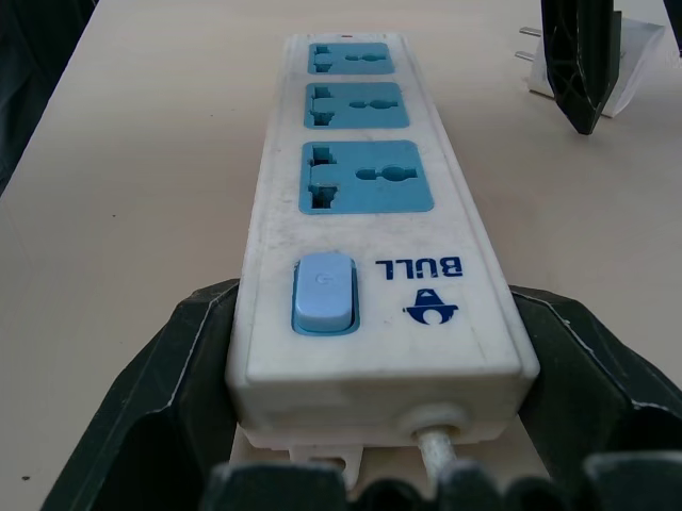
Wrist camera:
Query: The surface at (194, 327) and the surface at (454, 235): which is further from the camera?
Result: surface at (454, 235)
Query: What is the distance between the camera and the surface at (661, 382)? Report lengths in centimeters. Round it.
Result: 6
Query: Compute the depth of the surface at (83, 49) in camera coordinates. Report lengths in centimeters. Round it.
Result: 25
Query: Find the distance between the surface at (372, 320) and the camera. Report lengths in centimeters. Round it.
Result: 8
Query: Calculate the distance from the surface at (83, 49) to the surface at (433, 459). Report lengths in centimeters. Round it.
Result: 29
